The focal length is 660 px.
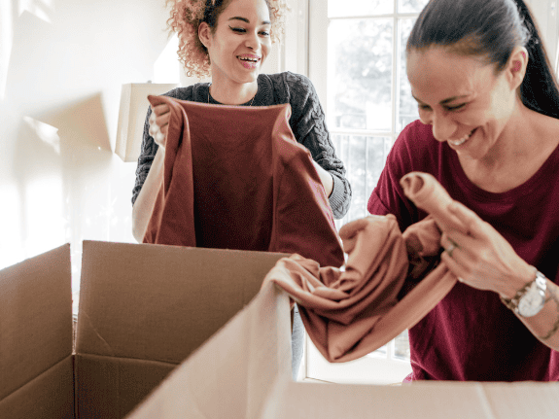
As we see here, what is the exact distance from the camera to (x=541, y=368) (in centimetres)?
93

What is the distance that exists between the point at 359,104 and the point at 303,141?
115cm

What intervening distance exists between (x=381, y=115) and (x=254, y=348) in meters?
2.38

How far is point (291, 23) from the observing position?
2.80 m

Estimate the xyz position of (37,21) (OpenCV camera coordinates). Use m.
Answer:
(-0.76, -0.59, 2.05)

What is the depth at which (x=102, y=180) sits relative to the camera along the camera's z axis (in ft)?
7.88

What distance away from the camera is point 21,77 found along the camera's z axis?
2002 mm

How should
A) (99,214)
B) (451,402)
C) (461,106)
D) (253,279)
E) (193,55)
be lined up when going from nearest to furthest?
(451,402)
(253,279)
(461,106)
(193,55)
(99,214)

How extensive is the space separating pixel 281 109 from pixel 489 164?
1.09 feet

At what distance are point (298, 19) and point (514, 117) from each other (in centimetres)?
195

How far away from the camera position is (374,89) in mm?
2755

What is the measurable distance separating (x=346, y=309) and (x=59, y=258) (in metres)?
0.29

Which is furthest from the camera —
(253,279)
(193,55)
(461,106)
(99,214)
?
(99,214)

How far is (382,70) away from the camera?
273 centimetres

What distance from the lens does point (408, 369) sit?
281 cm

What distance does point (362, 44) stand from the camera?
9.02 ft

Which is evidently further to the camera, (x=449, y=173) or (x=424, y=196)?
(x=449, y=173)

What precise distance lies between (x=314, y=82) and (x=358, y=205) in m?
0.57

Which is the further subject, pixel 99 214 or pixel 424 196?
pixel 99 214

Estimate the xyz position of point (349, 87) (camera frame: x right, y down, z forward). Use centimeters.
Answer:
(30, -52, 281)

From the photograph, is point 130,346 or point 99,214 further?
point 99,214

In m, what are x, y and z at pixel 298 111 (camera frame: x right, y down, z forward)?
(0.05, -0.26, 1.75)

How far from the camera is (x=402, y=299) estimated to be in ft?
2.10
